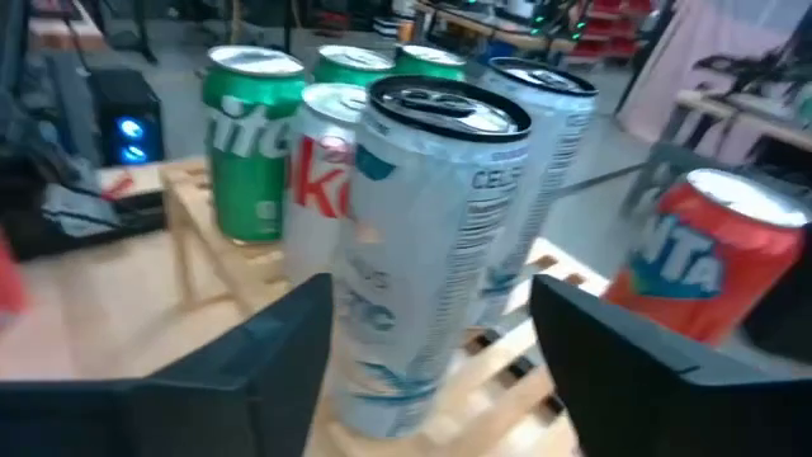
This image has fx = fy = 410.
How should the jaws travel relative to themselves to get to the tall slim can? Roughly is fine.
Left: 0 cm, up: 0 cm, forward: 3 cm
